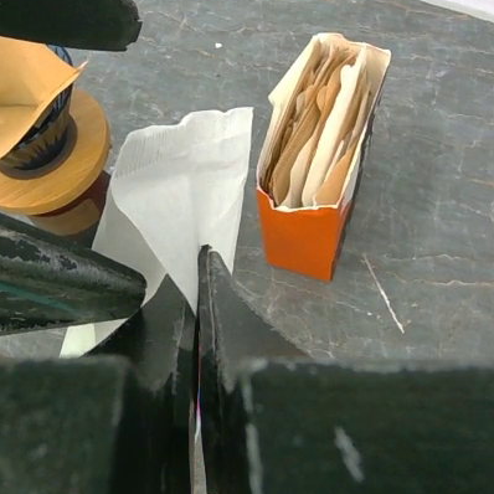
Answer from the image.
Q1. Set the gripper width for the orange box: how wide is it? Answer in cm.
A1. 6.3 centimeters

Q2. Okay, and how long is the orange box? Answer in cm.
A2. 18.0 centimeters

